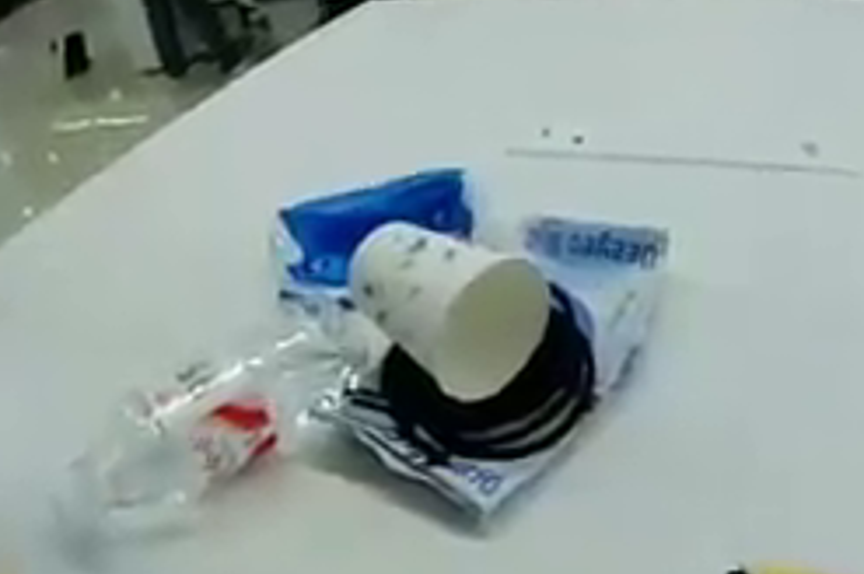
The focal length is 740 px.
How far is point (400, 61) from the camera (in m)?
0.894
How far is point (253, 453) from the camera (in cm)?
35.4
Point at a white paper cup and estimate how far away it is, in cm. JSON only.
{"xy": [466, 306], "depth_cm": 31.8}
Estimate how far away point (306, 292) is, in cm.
47.1
